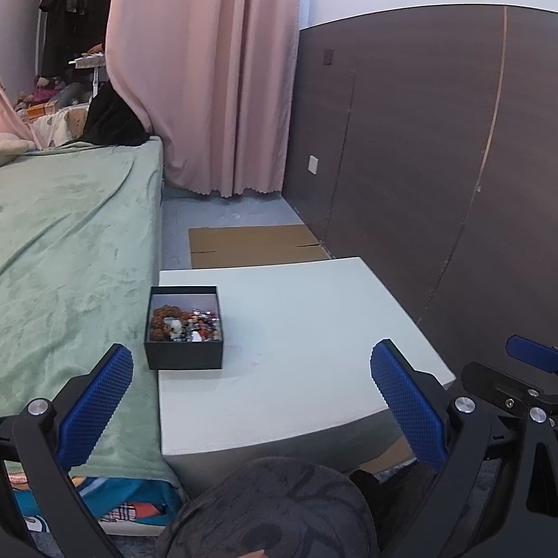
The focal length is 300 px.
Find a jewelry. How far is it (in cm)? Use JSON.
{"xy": [185, 325], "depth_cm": 43.3}
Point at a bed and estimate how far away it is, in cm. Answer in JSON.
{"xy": [7, 274], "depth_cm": 51.0}
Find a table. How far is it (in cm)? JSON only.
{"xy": [301, 362], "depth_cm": 42.5}
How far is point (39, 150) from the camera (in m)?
1.430
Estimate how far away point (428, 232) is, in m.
0.866
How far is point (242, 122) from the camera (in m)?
1.698
